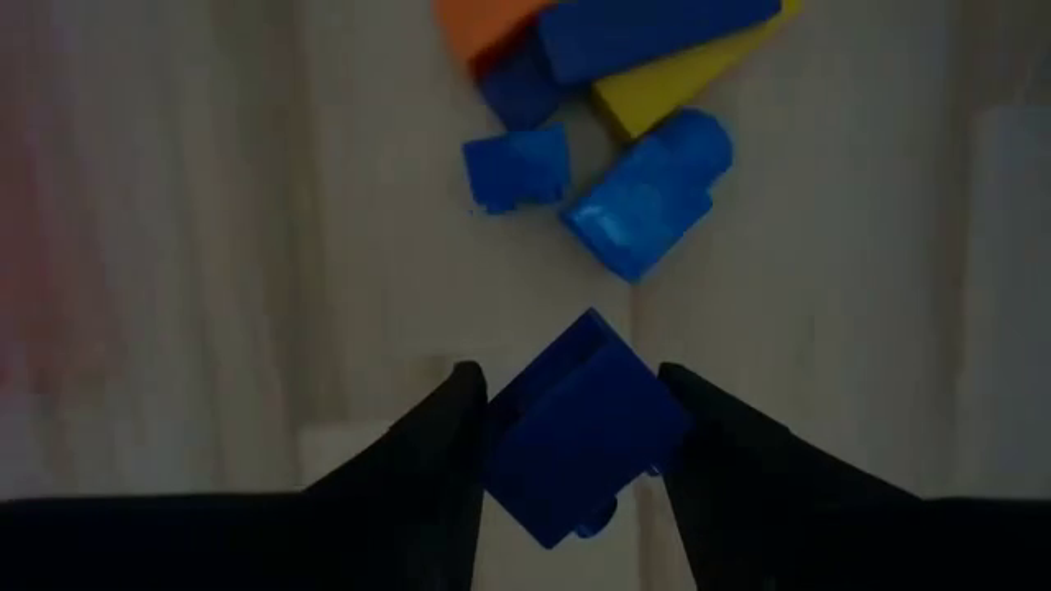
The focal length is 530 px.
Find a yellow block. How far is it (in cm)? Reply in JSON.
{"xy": [641, 96], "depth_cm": 18.2}
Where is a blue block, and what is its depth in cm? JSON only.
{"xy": [588, 424], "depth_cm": 8.3}
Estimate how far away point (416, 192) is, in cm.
19.9
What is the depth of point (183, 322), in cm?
20.1
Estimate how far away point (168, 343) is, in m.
0.202
